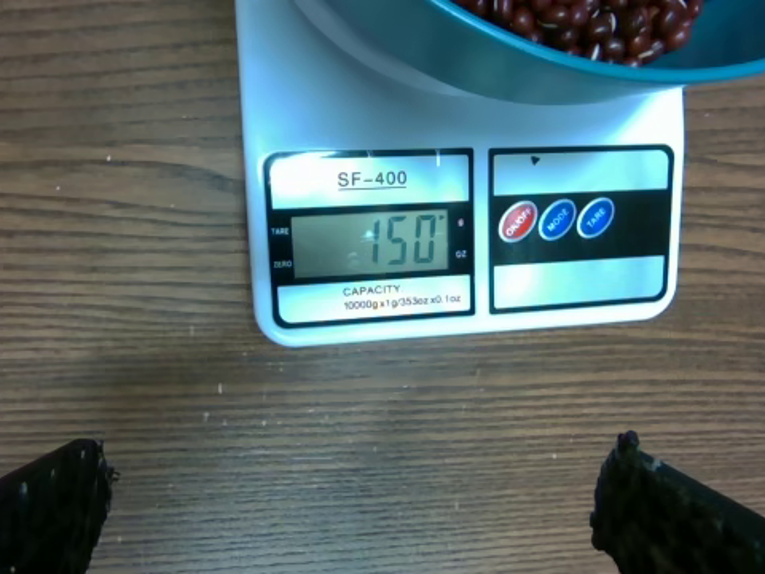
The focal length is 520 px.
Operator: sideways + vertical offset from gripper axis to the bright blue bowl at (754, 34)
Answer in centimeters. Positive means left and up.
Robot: [-9.3, 7.3]
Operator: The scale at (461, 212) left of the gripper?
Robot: no
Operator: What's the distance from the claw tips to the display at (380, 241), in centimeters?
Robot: 9.0
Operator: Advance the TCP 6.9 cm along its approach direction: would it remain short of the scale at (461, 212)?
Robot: yes
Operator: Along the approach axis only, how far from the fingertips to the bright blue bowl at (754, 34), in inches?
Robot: 2.5
